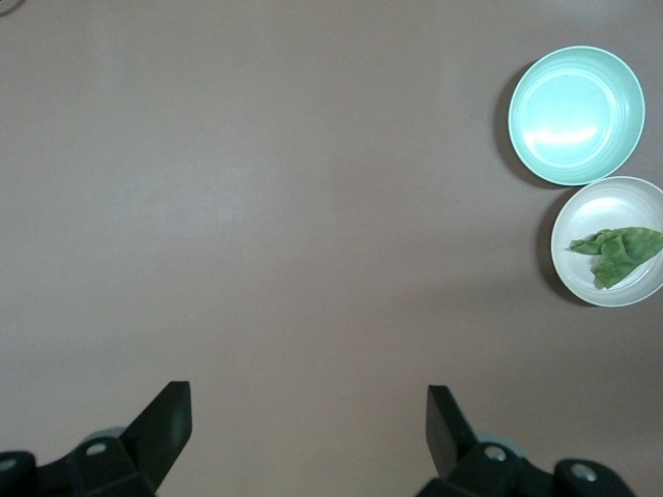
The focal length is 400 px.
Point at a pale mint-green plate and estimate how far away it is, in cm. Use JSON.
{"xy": [576, 111], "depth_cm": 60.0}
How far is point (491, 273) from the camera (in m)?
0.632
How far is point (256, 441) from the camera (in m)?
0.664
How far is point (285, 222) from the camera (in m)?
0.628
